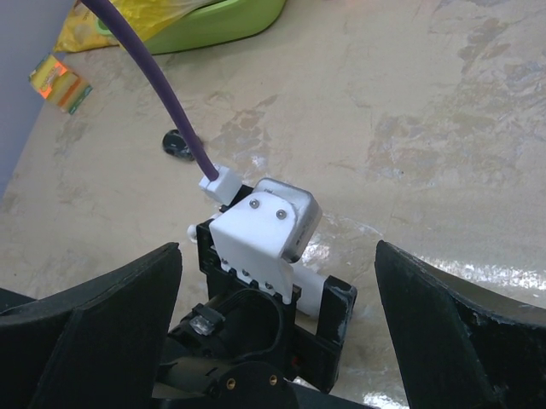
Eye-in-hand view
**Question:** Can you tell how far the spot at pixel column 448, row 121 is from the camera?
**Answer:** 34.8 centimeters.

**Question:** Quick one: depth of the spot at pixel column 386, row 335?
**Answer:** 30.8 centimeters.

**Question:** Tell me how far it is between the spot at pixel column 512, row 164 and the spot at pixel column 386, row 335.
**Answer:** 19.9 centimeters.

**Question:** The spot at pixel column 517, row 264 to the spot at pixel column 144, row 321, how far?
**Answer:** 30.4 centimeters.

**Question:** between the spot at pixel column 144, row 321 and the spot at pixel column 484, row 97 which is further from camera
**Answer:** The spot at pixel column 484, row 97.

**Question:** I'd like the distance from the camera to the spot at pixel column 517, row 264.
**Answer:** 28.4 centimeters.

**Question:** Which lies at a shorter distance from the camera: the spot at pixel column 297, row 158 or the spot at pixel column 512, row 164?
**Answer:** The spot at pixel column 512, row 164.

